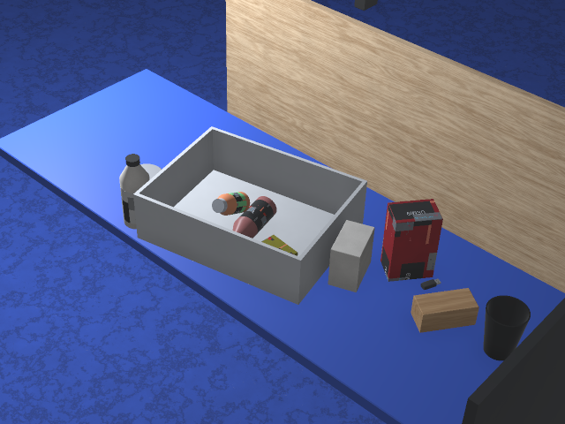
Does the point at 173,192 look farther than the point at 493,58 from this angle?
No

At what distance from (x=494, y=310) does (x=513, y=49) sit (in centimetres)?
253.7

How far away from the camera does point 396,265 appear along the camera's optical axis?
6.171ft

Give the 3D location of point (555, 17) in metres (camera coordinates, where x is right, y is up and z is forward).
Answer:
(1.280, 0.912, 4.293)

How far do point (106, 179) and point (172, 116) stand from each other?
0.307 meters

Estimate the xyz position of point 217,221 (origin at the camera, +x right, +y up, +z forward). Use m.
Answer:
(-0.145, -0.021, 2.041)

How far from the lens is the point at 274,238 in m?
1.958

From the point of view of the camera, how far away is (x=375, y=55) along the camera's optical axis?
7.852 ft

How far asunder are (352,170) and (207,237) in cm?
88.0

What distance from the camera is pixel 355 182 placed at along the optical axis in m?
1.986

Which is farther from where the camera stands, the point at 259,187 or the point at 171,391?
the point at 171,391

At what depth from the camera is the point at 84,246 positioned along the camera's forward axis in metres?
2.947

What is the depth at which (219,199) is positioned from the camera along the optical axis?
75.18 inches

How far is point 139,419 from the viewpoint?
242.1 centimetres

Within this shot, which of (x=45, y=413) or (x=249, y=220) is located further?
(x=45, y=413)

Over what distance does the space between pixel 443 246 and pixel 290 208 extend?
13.93 inches

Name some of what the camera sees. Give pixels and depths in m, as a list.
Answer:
- cup (500, 334): 1.691 m
- bottle (255, 216): 1.978 m

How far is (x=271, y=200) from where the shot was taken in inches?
79.67
